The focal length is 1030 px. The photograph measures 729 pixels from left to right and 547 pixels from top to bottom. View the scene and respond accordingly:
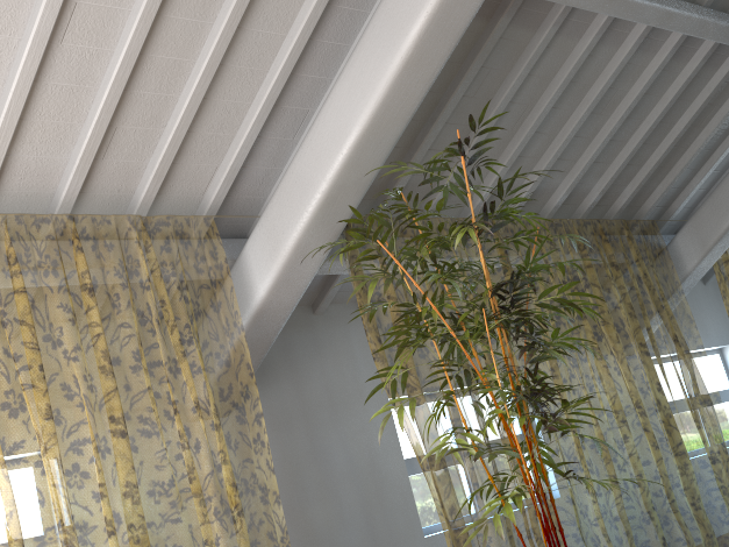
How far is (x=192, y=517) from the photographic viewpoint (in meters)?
9.91

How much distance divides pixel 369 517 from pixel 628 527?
7297 millimetres

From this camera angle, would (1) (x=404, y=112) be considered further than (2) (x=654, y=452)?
No

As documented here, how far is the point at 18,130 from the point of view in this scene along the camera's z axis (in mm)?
4499

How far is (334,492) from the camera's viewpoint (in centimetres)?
645

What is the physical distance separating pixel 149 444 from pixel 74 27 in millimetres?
6555

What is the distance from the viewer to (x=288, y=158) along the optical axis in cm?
562

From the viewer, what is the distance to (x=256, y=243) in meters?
5.41

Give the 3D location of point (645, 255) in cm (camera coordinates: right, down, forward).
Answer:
(334, -22, 1233)

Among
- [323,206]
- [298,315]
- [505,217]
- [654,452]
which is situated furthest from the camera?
[654,452]

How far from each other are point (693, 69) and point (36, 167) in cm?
458

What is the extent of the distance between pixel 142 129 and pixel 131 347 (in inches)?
234

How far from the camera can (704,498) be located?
1155cm

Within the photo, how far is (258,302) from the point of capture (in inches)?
214

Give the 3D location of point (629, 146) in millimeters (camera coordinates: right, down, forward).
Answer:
(1925, -926, 7494)

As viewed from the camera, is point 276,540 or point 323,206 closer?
point 323,206

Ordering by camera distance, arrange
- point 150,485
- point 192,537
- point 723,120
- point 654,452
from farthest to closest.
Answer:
point 654,452 > point 150,485 > point 192,537 > point 723,120

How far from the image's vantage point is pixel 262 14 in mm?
4756

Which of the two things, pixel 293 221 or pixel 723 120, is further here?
pixel 723 120

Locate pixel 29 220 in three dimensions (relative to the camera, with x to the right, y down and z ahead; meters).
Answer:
(-3.50, -0.55, 10.72)

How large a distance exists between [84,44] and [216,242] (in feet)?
20.4

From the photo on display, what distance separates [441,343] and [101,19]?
2.06 metres

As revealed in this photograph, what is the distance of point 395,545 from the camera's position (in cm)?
663
